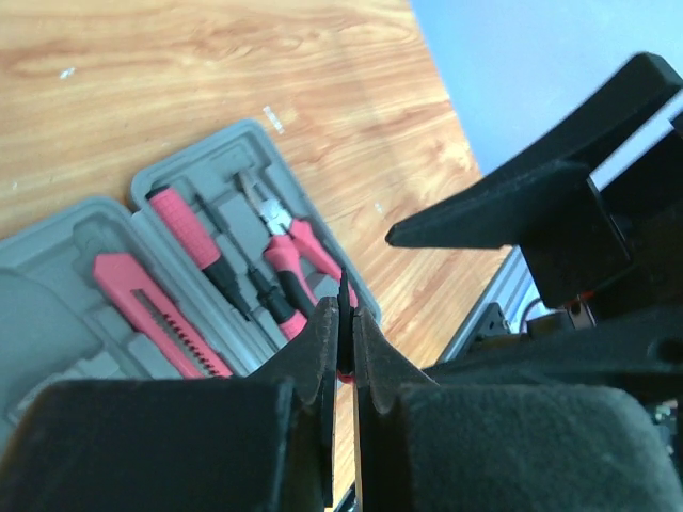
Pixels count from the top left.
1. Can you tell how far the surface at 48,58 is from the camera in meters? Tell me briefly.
Somewhere near 0.243 meters.
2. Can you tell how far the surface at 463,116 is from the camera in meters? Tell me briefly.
Somewhere near 0.684 meters.
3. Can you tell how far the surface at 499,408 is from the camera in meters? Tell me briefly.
Somewhere near 0.032 meters.
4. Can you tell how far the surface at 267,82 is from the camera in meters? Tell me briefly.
Somewhere near 0.369 meters.
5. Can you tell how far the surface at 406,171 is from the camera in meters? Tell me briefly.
Somewhere near 0.502 meters.
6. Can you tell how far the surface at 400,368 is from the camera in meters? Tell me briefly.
Somewhere near 0.087 meters.
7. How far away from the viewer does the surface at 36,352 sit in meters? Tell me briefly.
About 0.205 meters from the camera.
